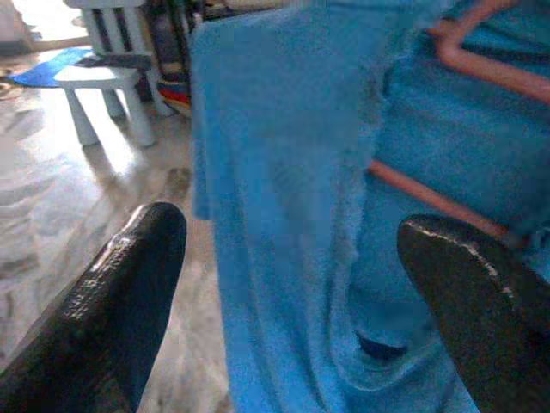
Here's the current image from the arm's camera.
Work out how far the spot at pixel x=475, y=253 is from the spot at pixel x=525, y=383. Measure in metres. About 0.024 m.
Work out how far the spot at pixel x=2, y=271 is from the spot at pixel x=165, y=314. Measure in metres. About 1.173 m.
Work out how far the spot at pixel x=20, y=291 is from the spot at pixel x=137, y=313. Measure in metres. About 1.108 m.
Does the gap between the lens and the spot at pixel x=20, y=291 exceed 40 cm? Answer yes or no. Yes.
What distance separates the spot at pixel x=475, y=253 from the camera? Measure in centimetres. About 6.9 cm.
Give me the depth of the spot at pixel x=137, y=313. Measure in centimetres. About 6.8 cm.
